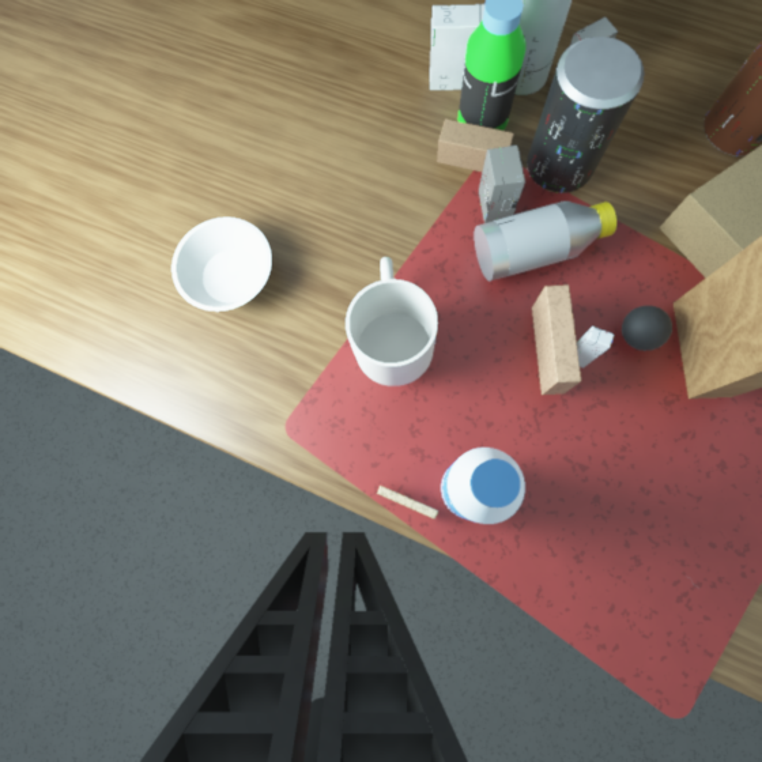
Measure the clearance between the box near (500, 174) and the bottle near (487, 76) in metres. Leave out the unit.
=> 0.058
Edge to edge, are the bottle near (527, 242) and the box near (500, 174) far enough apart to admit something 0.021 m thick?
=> No.
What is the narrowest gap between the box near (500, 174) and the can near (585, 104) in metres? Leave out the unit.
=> 0.026
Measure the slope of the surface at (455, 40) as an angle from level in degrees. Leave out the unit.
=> 90
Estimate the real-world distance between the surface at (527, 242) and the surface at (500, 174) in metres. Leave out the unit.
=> 0.063
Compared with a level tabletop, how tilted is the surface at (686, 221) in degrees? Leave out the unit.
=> 90
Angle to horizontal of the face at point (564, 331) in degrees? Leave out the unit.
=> 0
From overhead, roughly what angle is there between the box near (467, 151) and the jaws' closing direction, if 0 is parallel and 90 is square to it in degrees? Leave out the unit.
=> 16
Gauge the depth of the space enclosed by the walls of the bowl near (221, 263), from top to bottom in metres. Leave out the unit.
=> 0.027
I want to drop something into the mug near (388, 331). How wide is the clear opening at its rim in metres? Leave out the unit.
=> 0.069
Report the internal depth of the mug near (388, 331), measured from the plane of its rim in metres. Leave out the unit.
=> 0.071
